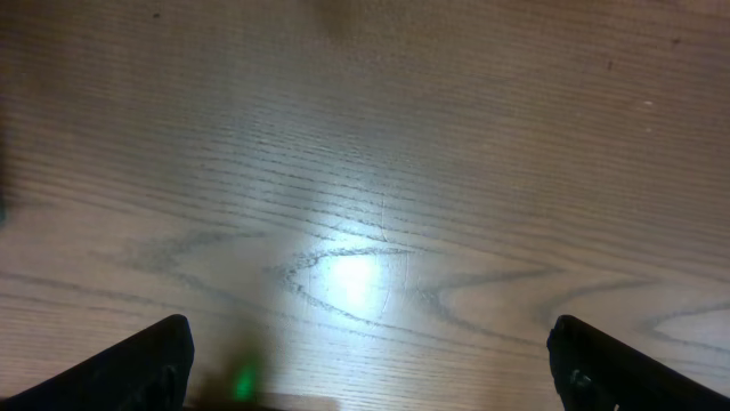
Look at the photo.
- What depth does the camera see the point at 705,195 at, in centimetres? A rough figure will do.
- 26 cm
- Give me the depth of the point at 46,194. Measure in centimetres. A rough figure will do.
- 24 cm
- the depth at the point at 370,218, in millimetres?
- 259 mm
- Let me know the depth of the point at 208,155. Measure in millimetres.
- 236 mm
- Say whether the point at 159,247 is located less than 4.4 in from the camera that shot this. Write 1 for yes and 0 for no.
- 0
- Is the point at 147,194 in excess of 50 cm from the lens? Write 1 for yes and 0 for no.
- 0
